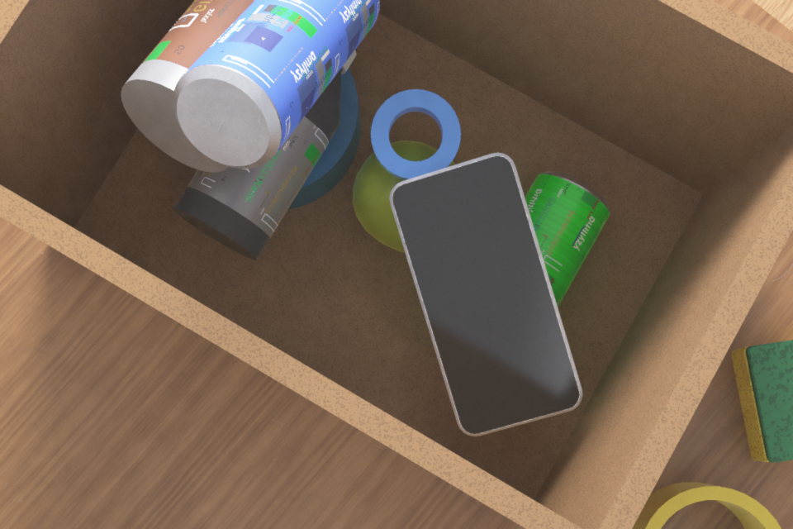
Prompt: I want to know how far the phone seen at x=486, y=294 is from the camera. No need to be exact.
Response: Roughly 615 mm.

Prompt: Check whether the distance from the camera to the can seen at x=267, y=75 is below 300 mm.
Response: No.

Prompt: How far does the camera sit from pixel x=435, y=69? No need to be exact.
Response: Around 728 mm.

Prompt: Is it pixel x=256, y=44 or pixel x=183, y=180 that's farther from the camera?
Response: It's pixel x=183, y=180.

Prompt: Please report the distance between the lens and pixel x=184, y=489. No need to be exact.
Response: Around 689 mm.

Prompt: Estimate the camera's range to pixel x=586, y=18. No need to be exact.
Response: It's about 566 mm away.

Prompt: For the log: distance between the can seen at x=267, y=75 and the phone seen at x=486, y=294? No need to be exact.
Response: It comes to 214 mm.

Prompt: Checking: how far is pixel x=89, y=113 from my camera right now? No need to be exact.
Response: 638 mm or so.

